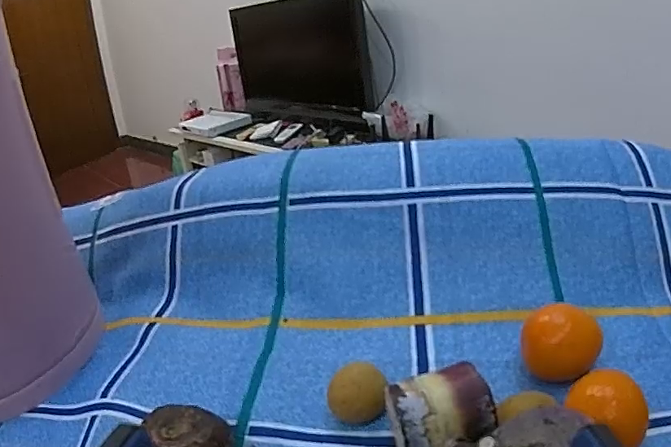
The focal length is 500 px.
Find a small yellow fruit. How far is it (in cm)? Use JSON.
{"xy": [358, 386], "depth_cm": 20.3}
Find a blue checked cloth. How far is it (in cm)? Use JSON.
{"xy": [222, 283], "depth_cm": 29.7}
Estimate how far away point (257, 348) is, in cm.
25.5
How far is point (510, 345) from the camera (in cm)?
24.0
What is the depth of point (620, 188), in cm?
28.1
